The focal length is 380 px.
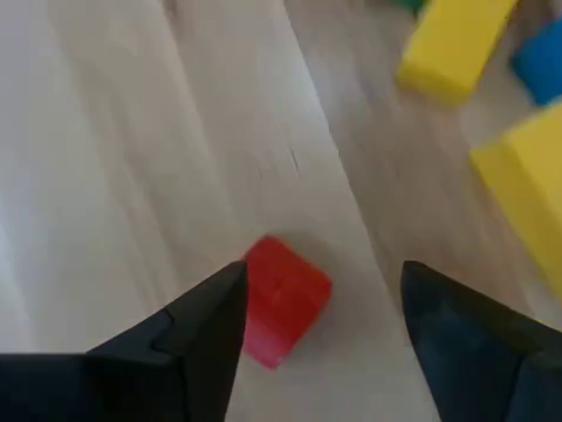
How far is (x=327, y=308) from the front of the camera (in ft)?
0.454

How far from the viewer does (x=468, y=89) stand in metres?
0.121

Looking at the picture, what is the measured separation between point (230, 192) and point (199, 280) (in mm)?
35

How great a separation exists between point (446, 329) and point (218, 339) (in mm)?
48

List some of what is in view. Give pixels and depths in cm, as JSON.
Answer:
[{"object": "small red cube", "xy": [282, 299], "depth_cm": 12.4}]

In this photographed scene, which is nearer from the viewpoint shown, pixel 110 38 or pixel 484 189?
pixel 484 189

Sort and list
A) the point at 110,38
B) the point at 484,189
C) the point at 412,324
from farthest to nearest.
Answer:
the point at 110,38
the point at 484,189
the point at 412,324

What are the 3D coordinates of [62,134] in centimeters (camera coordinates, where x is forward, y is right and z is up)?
(15.4, -8.7, 3.1)

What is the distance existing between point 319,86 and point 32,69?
11.7cm

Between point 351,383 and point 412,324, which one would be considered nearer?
point 412,324

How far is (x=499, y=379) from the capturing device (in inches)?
2.48

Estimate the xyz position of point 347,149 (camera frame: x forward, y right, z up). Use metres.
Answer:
(0.139, 0.025, 0.023)

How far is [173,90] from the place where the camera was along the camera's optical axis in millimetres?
149

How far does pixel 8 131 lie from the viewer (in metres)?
0.158

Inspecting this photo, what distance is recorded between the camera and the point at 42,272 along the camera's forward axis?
15.3cm

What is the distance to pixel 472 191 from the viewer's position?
13.3 centimetres

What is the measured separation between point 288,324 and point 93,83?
12.1cm

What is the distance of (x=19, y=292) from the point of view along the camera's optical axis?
154mm
